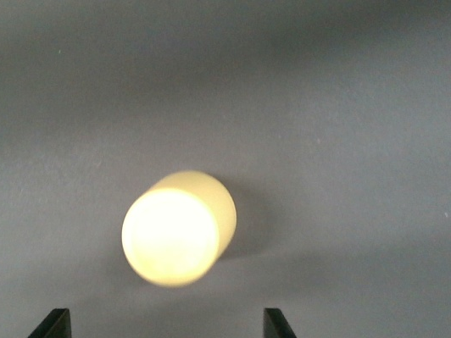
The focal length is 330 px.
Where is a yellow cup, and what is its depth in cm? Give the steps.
Pixel: (180, 224)
Edges: (144, 193), (214, 263)
Size in pixels = sqrt((214 - 144)**2 + (263 - 193)**2) = 99 px
Real size ~ 5.6 cm
Depth = focal length * real size / size in pixels = 330 * 5.6 / 99 = 18.7 cm
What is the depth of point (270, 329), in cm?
13.5
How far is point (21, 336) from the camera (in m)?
0.295
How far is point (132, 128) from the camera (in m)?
0.263
